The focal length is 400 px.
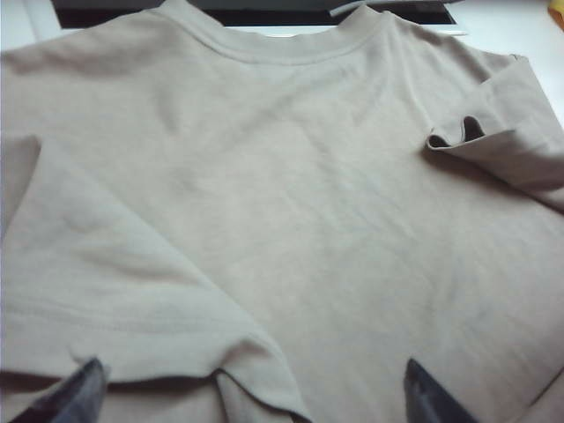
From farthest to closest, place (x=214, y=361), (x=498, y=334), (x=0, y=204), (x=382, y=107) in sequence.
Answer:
1. (x=382, y=107)
2. (x=498, y=334)
3. (x=0, y=204)
4. (x=214, y=361)

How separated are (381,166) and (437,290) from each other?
9.2 centimetres

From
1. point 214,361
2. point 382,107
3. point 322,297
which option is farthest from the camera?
point 382,107

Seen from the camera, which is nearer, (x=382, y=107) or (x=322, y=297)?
(x=322, y=297)

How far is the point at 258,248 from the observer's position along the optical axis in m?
0.220

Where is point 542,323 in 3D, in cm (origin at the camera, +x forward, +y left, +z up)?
(28.0, -17.7, -7.8)

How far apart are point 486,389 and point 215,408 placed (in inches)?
6.54

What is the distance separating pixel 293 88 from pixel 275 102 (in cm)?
2.1

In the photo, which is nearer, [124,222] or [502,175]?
[124,222]

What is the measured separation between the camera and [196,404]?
0.169 m

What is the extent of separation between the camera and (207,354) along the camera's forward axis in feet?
0.519

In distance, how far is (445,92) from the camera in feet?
1.161

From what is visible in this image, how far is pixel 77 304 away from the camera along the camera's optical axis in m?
0.159

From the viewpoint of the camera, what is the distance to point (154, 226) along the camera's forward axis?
0.203 metres

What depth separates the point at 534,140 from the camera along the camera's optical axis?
0.296m

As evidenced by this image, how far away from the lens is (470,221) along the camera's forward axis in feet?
0.968

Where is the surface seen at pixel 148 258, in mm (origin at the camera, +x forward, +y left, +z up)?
(187, 66, -21)

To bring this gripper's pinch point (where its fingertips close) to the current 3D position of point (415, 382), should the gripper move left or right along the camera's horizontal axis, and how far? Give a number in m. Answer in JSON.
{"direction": "right", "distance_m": 0.037}

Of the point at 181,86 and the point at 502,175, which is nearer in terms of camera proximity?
the point at 181,86

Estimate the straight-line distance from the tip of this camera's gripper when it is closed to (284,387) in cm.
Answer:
8.1

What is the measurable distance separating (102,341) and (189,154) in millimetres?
110

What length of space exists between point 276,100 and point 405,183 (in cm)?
10.9

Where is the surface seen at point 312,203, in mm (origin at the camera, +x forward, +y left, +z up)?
(248, -14, 6)

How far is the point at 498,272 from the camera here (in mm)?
284

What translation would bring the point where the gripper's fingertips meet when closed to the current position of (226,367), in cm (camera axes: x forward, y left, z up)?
(7.4, 1.7, -2.8)

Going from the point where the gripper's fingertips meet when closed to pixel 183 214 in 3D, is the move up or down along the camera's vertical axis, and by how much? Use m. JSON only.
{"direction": "up", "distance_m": 0.037}
